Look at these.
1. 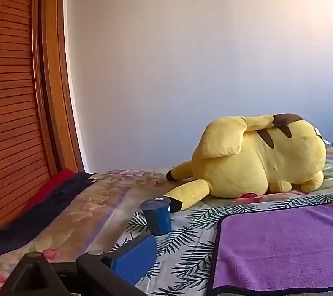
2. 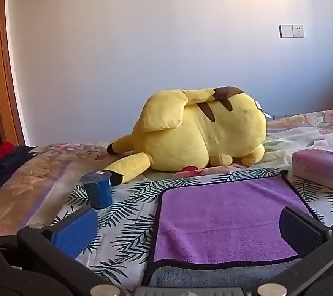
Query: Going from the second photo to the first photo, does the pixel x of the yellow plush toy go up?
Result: Yes.
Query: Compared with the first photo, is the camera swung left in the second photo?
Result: No.
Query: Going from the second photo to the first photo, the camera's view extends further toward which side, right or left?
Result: Left.
